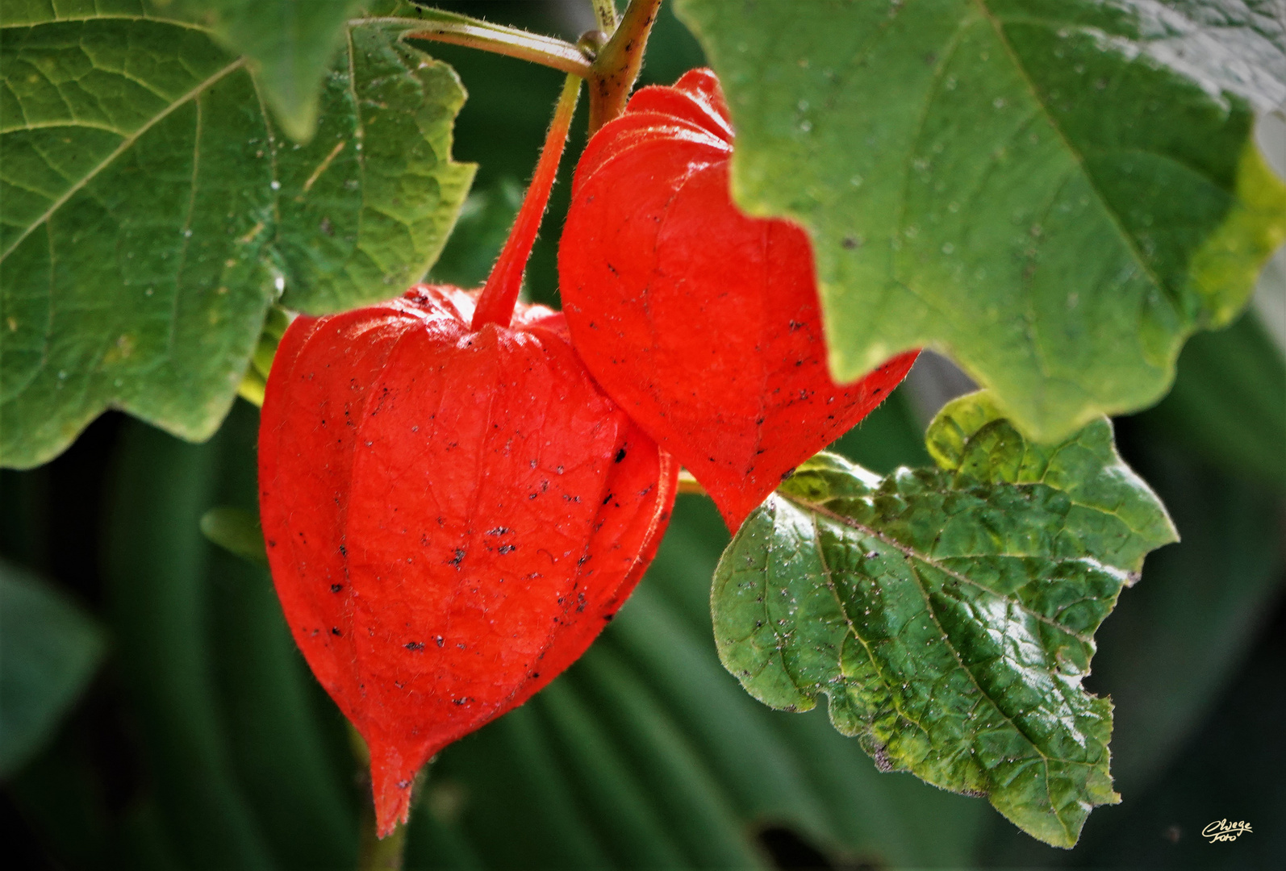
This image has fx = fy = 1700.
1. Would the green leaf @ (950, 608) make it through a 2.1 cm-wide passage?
no
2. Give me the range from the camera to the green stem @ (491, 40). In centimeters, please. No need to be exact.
16
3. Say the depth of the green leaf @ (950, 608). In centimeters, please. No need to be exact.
18
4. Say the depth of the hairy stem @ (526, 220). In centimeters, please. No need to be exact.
16
